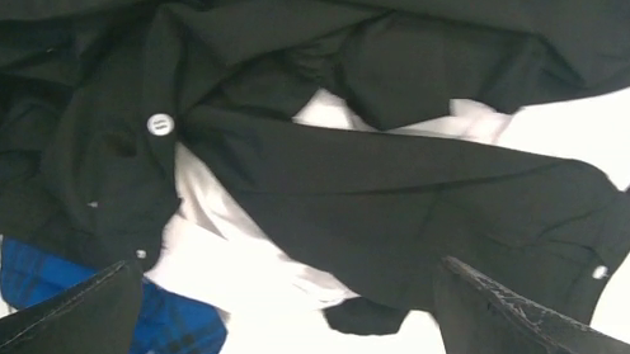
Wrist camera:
Q1. Relative to my gripper, is the blue plaid cloth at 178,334 on the left or the right?
A1. Left, I think.

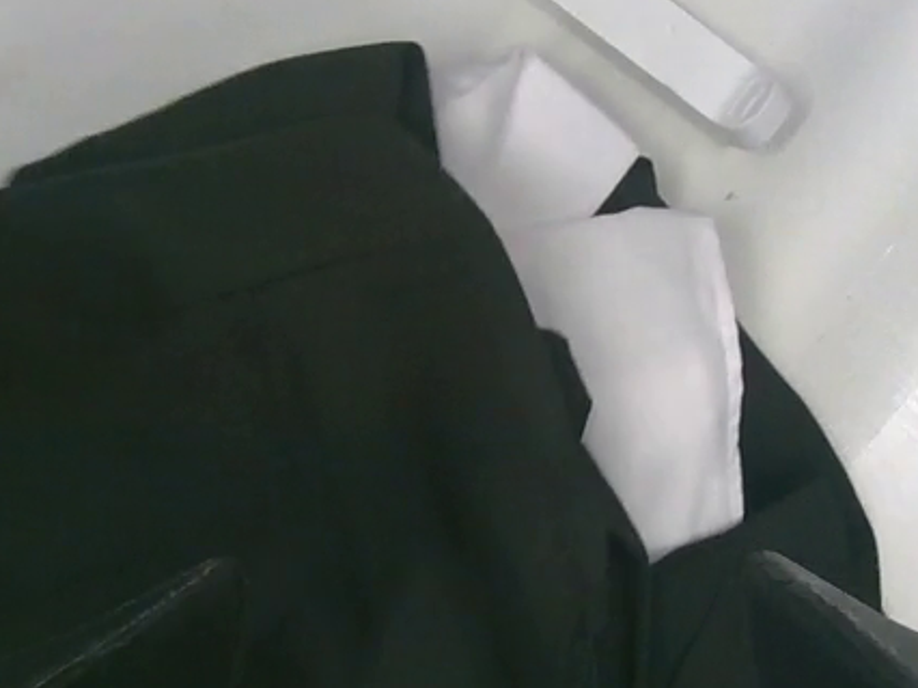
Q2. Relative to my gripper, is the white cloth at 630,285 on the left or the right?
A2. Right, I think.

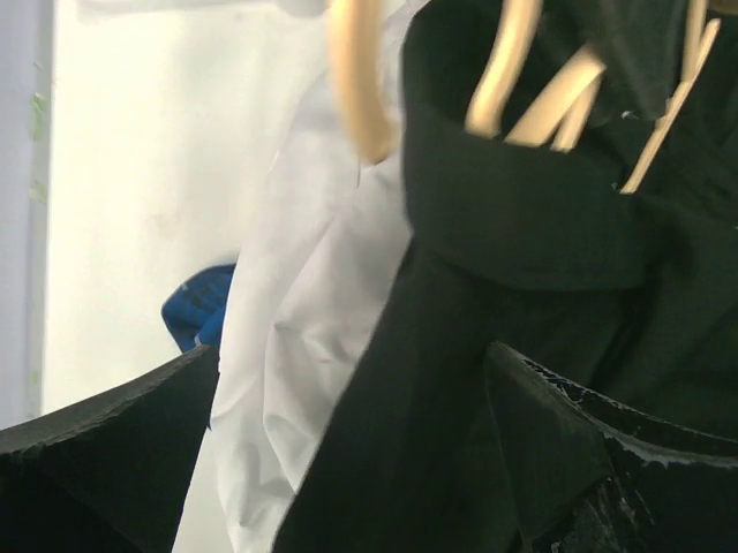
Q3. Relative to my gripper, is the blue cloth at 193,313 on the left or the right?
A3. Left, I think.

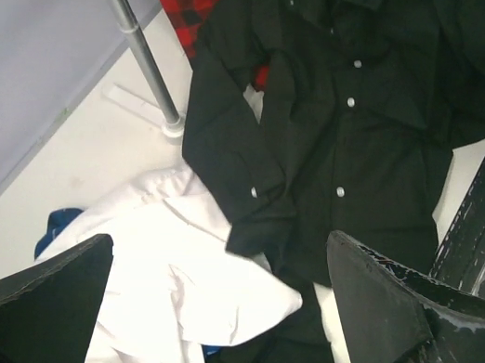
Q4. Relative to my gripper, is the cloth at 179,295 on the left or the right?
A4. Left, I think.

